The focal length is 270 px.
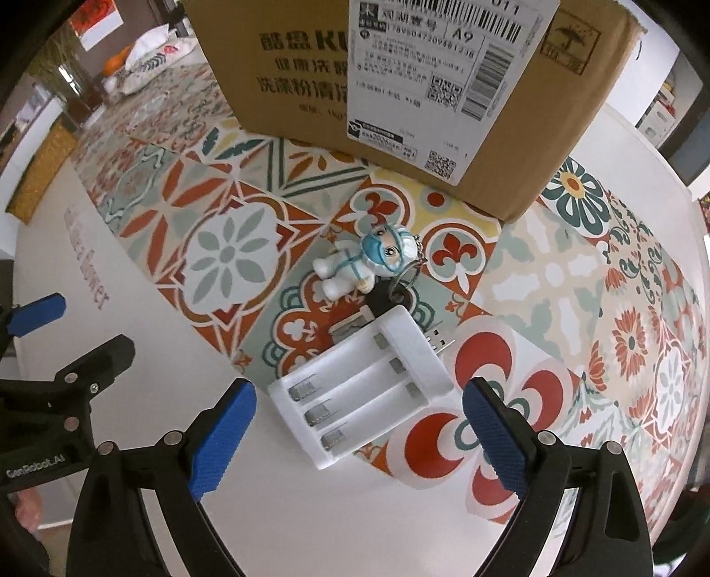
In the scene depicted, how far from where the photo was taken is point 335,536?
4.34 inches

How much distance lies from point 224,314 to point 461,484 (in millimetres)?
163

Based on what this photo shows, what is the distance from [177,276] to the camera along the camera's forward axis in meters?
0.155

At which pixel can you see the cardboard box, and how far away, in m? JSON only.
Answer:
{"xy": [400, 89], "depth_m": 0.099}

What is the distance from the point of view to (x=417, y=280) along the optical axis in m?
0.145

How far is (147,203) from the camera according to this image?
178 millimetres

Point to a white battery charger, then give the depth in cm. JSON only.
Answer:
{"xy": [364, 386], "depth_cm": 12.2}

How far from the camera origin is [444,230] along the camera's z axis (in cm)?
15.3

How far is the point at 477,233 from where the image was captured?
0.498ft

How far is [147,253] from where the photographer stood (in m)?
0.163

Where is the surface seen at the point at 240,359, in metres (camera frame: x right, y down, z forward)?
(-0.066, 0.030, 0.139)

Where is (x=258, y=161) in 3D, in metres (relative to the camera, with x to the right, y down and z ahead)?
(-0.077, -0.110, 0.178)

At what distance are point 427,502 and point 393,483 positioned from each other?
0.023 meters

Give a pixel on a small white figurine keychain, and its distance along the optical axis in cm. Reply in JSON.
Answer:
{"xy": [360, 266], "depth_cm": 13.0}

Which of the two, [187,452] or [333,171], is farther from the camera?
[333,171]

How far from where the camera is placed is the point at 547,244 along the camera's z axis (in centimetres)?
14.8

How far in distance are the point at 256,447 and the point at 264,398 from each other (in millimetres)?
29

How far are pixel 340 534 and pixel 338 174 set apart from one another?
0.220 meters

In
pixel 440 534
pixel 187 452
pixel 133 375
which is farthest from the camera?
pixel 133 375

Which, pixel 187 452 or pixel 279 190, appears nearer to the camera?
pixel 187 452
